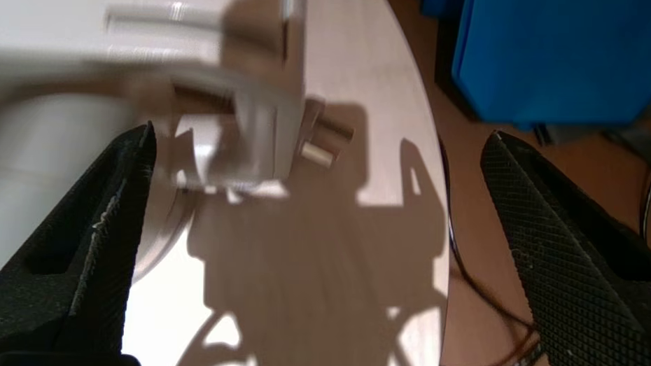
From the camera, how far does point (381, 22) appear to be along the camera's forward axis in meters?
0.242

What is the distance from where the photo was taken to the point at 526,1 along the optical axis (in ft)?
1.524

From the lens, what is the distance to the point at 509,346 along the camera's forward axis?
2.012 ft

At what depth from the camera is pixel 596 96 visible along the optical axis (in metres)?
0.537

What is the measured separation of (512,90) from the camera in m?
0.504

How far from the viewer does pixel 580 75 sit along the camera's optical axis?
519mm

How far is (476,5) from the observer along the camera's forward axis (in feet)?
1.473

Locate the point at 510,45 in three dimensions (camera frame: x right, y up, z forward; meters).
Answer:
(0.192, 0.144, 0.479)

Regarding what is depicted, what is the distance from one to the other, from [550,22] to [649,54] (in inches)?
5.72

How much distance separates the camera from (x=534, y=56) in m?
0.492

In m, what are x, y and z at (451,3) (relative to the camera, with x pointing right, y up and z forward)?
(0.154, 0.220, 0.554)

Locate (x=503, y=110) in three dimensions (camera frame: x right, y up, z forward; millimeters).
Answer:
(196, 82, 513)

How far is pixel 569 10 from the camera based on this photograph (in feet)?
1.587
